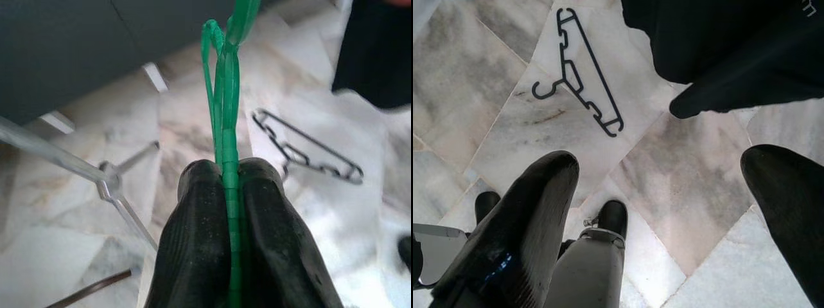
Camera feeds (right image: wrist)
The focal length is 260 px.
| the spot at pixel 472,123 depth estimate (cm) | 65.7 |
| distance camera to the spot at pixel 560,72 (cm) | 65.7 |
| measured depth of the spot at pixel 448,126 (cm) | 66.0 |
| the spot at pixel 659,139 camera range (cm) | 63.6 |
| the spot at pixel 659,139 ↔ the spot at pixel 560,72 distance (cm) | 30.3 |
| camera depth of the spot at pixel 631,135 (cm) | 63.9 |
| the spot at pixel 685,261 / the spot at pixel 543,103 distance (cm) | 52.0 |
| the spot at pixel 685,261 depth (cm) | 61.8 |
